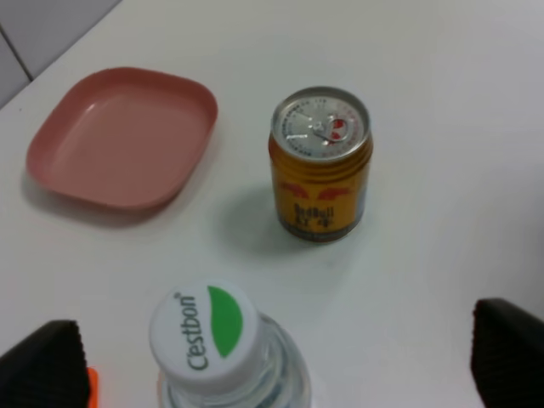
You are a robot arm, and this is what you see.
Find the distance between the spot at pixel [160, 286] and the camera.
about 33.2 centimetres
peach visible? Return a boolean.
false
What's the length of the vector from the Red Bull can near [322, 166] to the spot at pixel [466, 311]? Write 'missing' for anything that's not in the picture.
about 13.5 centimetres
